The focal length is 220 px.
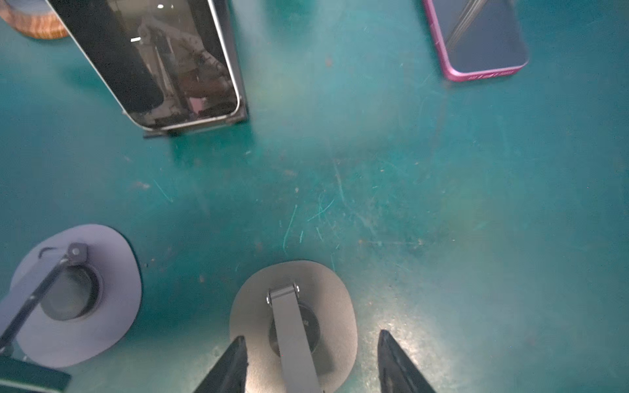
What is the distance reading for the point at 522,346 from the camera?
149 mm

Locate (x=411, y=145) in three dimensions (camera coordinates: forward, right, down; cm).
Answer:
(17.4, 8.1, -5.2)

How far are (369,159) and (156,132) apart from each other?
148 millimetres

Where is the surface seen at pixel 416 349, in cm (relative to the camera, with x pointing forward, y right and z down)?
(14.7, 7.1, 8.3)

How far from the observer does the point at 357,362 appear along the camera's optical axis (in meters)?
0.144

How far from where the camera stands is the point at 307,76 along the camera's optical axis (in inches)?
7.19

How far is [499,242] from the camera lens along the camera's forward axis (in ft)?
0.530

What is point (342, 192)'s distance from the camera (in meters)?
0.165

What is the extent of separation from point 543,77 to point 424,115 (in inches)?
4.46

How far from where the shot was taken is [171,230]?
0.156 m

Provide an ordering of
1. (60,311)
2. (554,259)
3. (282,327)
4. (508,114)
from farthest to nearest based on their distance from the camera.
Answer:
(508,114), (554,259), (60,311), (282,327)

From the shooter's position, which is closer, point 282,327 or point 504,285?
point 282,327

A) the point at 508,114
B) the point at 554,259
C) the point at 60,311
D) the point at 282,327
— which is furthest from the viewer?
the point at 508,114

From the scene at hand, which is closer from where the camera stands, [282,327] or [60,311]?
[282,327]

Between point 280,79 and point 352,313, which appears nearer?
point 352,313

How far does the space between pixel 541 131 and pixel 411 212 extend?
13.0 cm

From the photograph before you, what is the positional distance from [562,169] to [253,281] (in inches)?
9.90

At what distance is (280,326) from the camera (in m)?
0.114

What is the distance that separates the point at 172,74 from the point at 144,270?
118 millimetres

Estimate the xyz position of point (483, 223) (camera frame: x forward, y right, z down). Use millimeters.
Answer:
(164, 130, 4)

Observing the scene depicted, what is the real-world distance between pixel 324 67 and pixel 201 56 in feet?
0.346

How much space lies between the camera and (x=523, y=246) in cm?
16.2

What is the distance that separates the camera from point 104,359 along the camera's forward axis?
14.0 centimetres
